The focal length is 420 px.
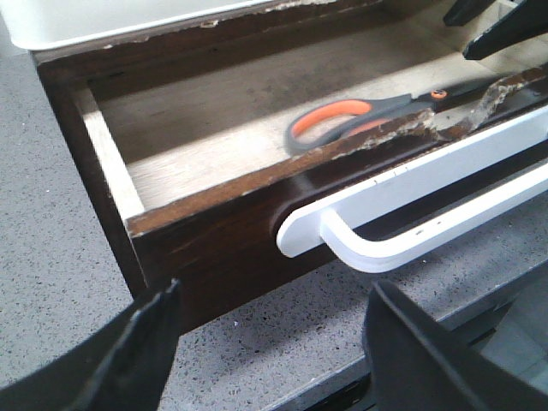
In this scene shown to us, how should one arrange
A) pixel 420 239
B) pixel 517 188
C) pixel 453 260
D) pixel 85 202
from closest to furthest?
pixel 420 239, pixel 517 188, pixel 453 260, pixel 85 202

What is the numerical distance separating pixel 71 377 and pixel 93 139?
155 mm

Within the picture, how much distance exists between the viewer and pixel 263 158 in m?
0.28

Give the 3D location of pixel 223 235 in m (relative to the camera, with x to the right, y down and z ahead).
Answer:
(-0.019, 0.018, 0.163)

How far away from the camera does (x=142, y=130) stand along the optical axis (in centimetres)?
29.3

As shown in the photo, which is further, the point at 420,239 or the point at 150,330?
the point at 420,239

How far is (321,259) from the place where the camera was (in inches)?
8.29

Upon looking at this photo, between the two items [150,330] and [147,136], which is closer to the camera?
[150,330]

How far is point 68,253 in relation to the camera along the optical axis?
36.8cm

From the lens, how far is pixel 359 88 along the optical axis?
0.34 metres

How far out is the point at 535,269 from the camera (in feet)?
1.18

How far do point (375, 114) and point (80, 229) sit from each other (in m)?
0.28

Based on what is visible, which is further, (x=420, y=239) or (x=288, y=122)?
(x=288, y=122)

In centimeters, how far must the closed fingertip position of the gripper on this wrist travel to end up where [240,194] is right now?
5.0

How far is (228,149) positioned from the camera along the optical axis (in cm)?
28.4

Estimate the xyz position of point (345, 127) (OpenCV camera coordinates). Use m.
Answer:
(0.051, -0.044, 0.305)

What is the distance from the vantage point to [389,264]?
0.17 meters

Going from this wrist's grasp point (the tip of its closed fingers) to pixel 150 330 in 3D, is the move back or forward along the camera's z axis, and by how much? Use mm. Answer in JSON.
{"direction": "back", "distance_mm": 29}

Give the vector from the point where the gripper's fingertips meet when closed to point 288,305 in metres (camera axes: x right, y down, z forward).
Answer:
(0.011, 0.059, 0.215)

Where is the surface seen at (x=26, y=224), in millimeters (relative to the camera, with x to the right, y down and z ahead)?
(-228, 33, 391)

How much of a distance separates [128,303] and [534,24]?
328 millimetres

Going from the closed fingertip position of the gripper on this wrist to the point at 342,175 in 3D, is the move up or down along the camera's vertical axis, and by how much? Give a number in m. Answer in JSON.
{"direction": "up", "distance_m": 0.038}

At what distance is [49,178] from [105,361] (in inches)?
16.47

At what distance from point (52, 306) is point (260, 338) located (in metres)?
0.16

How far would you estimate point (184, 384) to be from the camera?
29.0 centimetres

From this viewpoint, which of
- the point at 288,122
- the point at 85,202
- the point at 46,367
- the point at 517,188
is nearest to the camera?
the point at 46,367

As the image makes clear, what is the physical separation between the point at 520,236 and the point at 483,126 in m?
0.22
